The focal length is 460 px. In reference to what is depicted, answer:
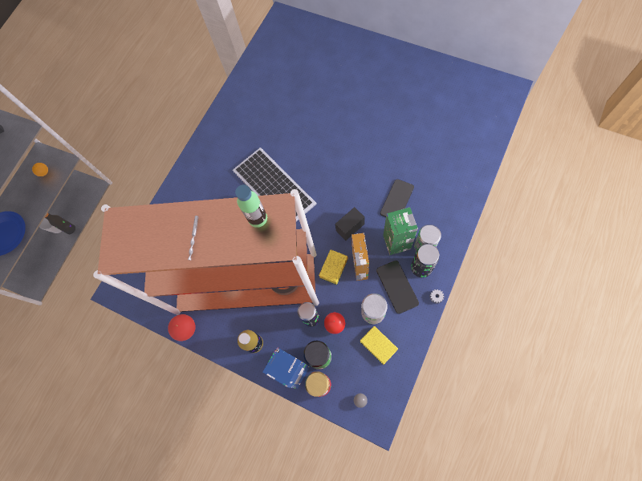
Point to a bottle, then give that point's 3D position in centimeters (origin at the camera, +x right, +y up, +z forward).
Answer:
(249, 341), at (-20.3, -29.1, 130.9)

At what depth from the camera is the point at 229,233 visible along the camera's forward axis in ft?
3.366

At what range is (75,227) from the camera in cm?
254.4

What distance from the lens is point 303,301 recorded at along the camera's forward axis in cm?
144.0

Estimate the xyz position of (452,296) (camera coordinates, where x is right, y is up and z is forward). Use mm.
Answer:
(651, -277, 2268)

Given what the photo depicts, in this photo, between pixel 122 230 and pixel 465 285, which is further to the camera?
pixel 465 285

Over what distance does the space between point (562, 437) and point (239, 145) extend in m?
1.867

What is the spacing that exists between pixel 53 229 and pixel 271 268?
181.5 cm

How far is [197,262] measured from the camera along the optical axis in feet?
3.311

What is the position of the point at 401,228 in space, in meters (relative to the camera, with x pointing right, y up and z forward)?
(0.229, 0.033, 1.300)

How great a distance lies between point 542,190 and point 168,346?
2.096 m

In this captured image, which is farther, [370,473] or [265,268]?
[370,473]

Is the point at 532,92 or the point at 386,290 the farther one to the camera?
the point at 532,92

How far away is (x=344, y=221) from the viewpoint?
1.455 metres

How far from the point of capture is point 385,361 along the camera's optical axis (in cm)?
134.9

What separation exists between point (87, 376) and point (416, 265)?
181.2 cm

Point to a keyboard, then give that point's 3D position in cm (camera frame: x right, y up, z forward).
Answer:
[270, 179], at (-17.6, 21.3, 158.2)

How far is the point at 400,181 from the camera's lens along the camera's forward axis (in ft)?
5.088

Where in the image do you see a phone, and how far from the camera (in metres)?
(397,287), 1.434 metres

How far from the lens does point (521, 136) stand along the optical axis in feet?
8.278
